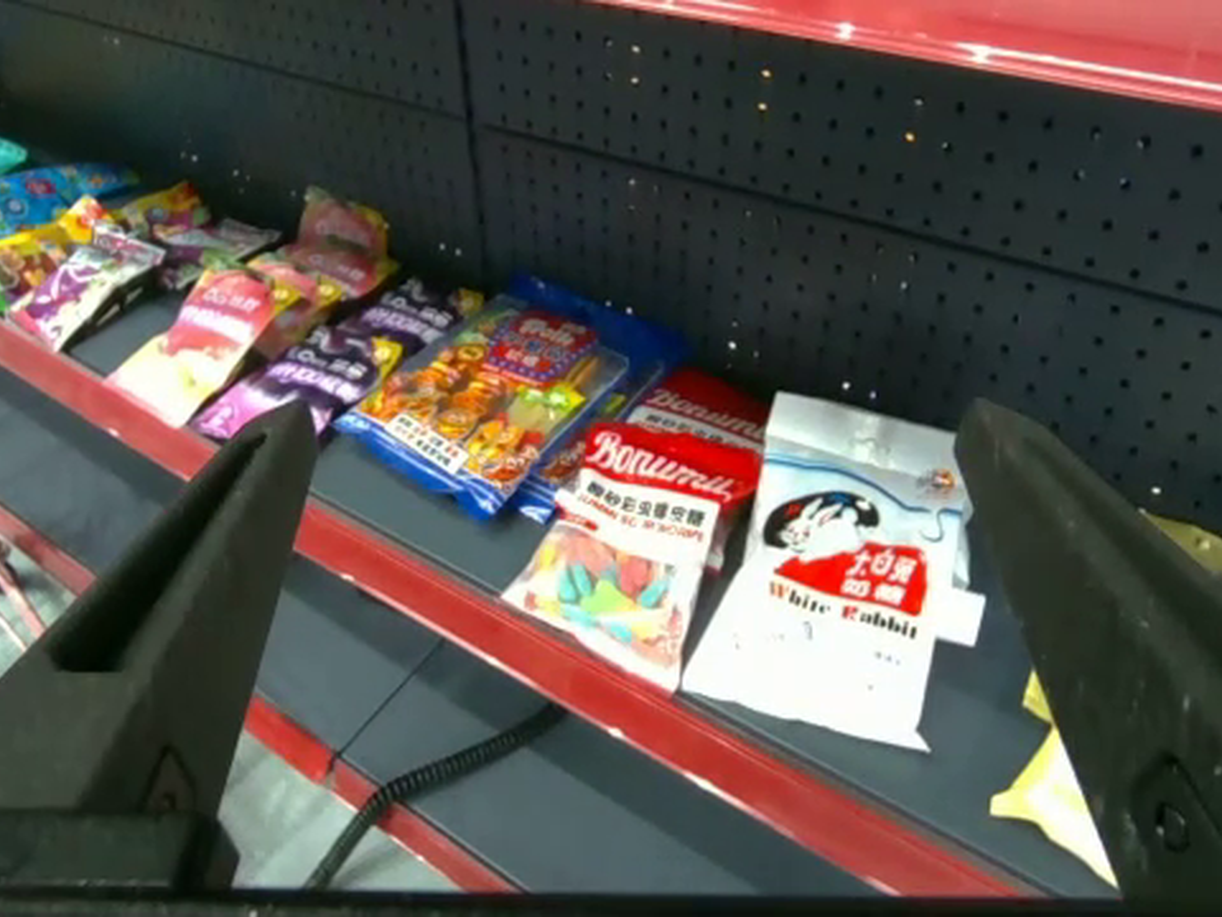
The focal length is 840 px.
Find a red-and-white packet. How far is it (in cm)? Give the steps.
Location: (607, 584)
Opposite edges: (559, 499), (705, 567)
Size in pixels = √((705 - 559)² + (567 - 499)²) = 161 px
Actual size ≈ 11.1 cm
Distance = focal length · actual size / size in pixels = 840 · 11.1 / 161 = 57.9 cm
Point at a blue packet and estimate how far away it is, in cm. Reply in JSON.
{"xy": [482, 403], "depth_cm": 65.0}
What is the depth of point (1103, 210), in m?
0.491
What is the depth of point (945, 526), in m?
0.530
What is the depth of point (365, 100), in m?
0.753
